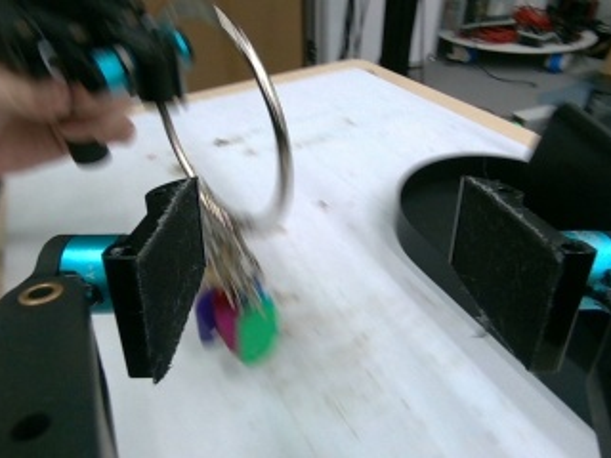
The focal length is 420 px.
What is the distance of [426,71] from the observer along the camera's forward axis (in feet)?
8.68

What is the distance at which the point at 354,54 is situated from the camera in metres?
1.31

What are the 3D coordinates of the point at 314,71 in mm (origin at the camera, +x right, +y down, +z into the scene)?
(15, -273, 717)

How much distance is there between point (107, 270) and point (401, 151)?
1.361ft

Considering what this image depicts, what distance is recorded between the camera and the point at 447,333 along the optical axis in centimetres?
26.4

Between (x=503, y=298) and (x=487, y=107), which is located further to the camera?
(x=487, y=107)

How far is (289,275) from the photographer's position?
30.7 centimetres

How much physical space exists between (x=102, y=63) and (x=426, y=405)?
0.784 feet

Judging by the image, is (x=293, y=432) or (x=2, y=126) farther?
(x=2, y=126)

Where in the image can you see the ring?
[268,144]

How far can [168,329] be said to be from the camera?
8.3 cm

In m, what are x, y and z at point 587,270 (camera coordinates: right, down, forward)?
(0.049, 0.007, 0.072)

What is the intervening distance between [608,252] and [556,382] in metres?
0.18

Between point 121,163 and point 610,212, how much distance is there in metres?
0.43

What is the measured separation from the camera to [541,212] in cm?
31.4

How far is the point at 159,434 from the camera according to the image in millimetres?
216

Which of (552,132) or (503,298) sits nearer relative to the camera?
(503,298)

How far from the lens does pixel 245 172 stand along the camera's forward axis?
42.4cm
